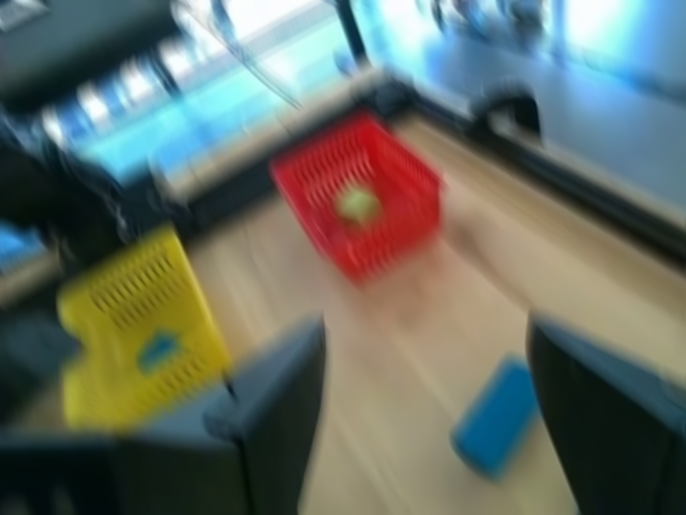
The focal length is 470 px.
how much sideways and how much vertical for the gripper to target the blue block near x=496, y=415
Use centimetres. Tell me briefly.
You'd go 4.9cm to the right and 11.9cm down.

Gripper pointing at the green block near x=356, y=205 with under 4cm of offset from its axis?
no

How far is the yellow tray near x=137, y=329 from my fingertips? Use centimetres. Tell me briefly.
41.2cm, roughly.

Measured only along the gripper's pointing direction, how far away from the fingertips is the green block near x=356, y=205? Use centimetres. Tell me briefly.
31.3cm or so.

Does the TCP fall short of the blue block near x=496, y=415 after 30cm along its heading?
no

